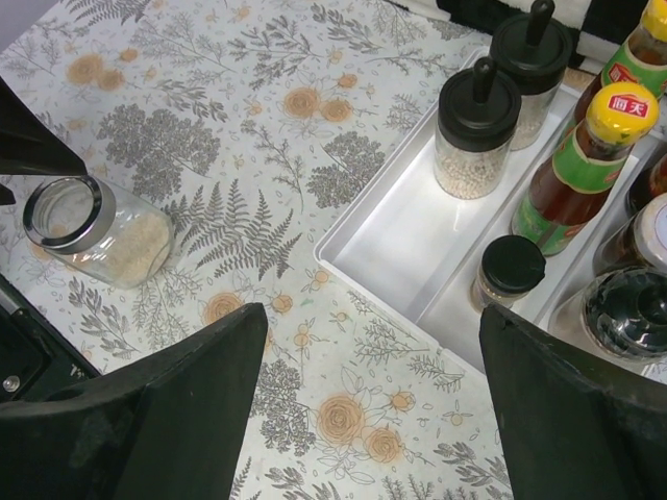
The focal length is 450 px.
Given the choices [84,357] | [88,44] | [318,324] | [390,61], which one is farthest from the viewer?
[88,44]

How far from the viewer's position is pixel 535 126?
0.395m

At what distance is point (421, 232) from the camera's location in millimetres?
418

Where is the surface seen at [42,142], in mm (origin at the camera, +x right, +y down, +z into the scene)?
(-204, -76, 334)

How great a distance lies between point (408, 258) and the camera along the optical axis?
1.353 feet

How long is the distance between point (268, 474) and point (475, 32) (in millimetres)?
487

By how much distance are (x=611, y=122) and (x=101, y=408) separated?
0.250 m

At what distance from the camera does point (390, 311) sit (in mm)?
361

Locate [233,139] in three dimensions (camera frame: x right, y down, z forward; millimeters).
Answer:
(-105, -119, 495)

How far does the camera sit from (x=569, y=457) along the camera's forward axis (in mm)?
77

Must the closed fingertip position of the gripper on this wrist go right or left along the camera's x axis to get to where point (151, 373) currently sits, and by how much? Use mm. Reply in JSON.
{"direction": "left", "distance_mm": 48}

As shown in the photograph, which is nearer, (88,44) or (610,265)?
(610,265)

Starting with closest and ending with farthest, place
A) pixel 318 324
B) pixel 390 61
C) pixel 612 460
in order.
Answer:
pixel 612 460
pixel 318 324
pixel 390 61

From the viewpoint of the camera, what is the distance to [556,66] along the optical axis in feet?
1.077

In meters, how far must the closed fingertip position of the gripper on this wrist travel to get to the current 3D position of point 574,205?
0.210

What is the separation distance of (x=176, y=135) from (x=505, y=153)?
35.0 cm

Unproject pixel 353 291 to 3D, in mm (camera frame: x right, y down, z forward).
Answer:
(20, 38, 416)

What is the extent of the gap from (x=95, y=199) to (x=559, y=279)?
0.392 m

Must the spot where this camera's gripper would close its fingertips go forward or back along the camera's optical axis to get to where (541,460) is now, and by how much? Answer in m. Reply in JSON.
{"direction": "back", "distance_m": 0.058}

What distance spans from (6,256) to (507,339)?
0.547 m

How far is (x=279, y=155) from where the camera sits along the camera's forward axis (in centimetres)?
47.8

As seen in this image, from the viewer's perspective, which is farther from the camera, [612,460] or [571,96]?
[571,96]

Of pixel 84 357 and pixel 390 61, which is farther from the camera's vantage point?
pixel 390 61

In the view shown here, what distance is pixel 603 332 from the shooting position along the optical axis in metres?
0.269

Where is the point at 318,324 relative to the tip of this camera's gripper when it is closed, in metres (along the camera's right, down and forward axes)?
(-0.025, 0.048, 0.264)

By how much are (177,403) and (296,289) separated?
0.340 meters

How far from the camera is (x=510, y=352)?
0.111 metres
